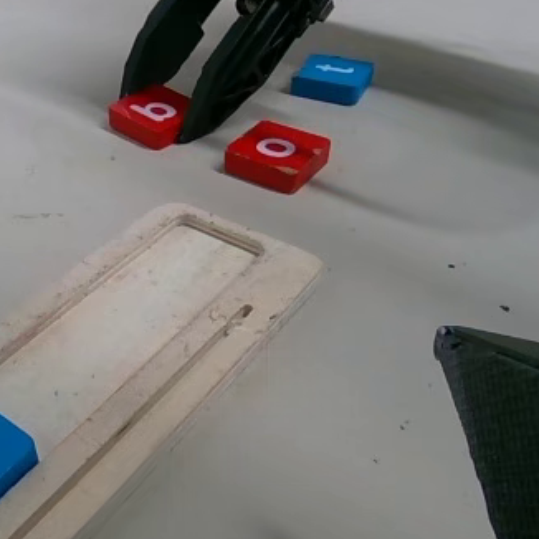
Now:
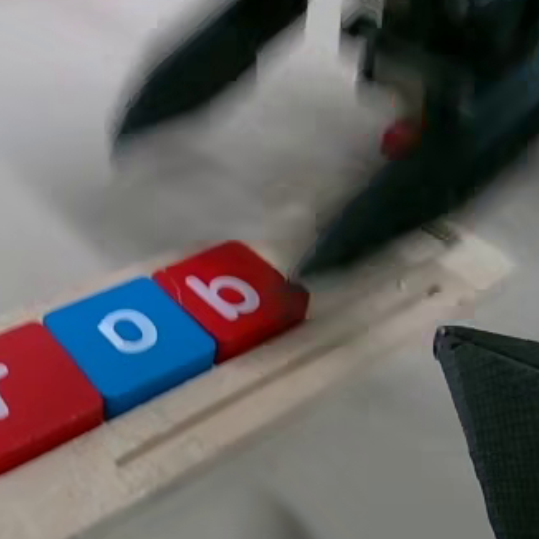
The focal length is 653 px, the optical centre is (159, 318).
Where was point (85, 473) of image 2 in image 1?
out of view
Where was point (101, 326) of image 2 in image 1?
out of view
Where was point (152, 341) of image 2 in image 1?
out of view
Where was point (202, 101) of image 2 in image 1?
moved
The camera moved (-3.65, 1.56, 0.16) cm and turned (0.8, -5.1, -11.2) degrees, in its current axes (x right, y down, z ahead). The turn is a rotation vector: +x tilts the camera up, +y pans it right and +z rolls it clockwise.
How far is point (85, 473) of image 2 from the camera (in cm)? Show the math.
Match in image 1: out of view, so can't triangulate
Depth by eye ≈ 13.1 cm
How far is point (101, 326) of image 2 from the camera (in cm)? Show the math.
Match in image 1: out of view, so can't triangulate
Depth by eye ≈ 15.5 cm
